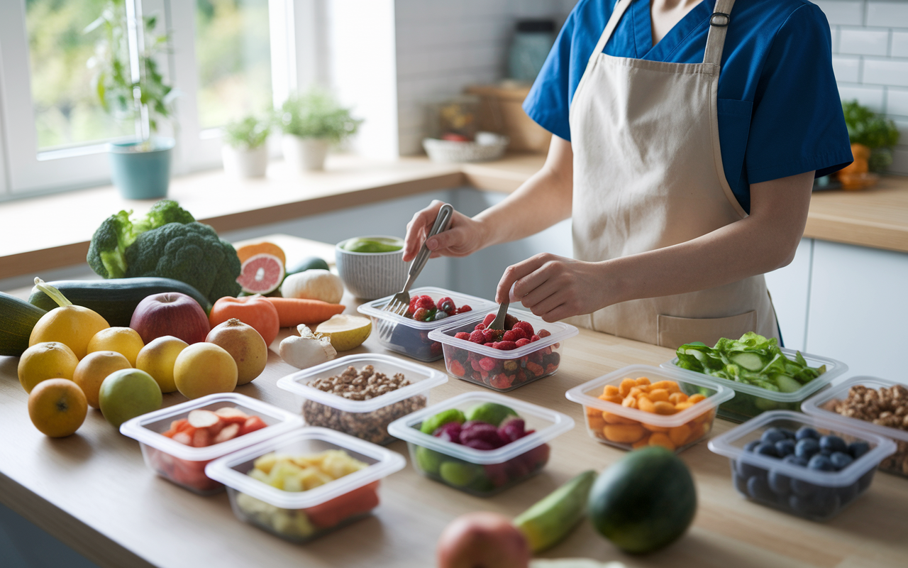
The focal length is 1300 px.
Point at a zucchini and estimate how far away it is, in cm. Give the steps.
Location: (115, 295)
Opposite edges: (28, 299), (201, 294)
Span in pixels = √((201 - 28)² + (299 - 294)²) = 173 px
Real span ≈ 18.8 cm
Depth = focal length · real span / span in pixels = 1300 · 18.8 / 173 = 141.3 cm
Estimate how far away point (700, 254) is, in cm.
134.7
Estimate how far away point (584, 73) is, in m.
1.55
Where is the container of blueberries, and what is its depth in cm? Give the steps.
Location: (801, 461)
Opposite edges: (710, 449), (875, 467)
Span in pixels = √((875 - 710)² + (467 - 449)²) = 166 px
Real span ≈ 13.1 cm
Depth = focal length · real span / span in pixels = 1300 · 13.1 / 166 = 102.6 cm
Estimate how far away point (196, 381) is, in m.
1.23
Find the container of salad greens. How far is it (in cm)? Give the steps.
Location: (757, 373)
Opposite edges: (663, 363), (843, 373)
Span in pixels = √((843 - 663)² + (373 - 363)²) = 180 px
Real span ≈ 16.4 cm
Depth = focal length · real span / span in pixels = 1300 · 16.4 / 180 = 118.4 cm
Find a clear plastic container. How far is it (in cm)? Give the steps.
Location: (312, 502)
Opposite edges: (227, 493), (405, 463)
Span in pixels = √((405 - 227)² + (493 - 463)²) = 181 px
Real span ≈ 13.9 cm
Depth = focal length · real span / span in pixels = 1300 · 13.9 / 181 = 99.8 cm
